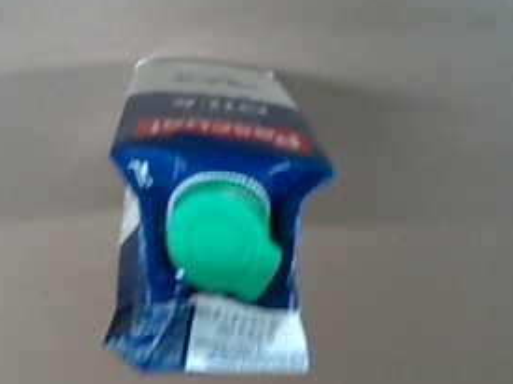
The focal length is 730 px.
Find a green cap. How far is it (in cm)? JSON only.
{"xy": [224, 248], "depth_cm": 21.4}
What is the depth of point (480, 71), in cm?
39.8
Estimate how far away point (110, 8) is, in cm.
38.8
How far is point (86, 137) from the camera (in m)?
0.411
